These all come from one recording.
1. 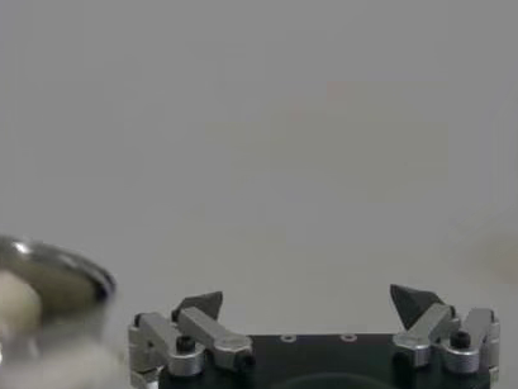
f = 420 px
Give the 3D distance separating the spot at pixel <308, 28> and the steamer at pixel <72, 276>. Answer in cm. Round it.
approximately 44 centimetres
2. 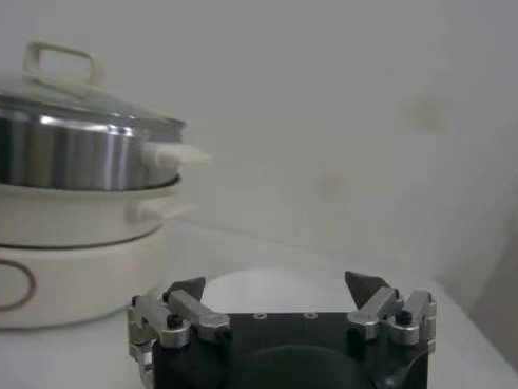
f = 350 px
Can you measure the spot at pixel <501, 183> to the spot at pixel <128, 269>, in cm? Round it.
approximately 69 centimetres
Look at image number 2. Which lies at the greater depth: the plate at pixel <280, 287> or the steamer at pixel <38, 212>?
the plate
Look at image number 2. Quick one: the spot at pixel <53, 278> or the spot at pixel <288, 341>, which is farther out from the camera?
the spot at pixel <53, 278>
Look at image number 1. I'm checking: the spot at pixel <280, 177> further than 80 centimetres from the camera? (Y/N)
N
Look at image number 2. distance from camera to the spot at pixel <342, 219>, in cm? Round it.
approximately 72 centimetres
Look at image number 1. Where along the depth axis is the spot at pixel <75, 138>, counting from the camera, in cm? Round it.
approximately 68 centimetres
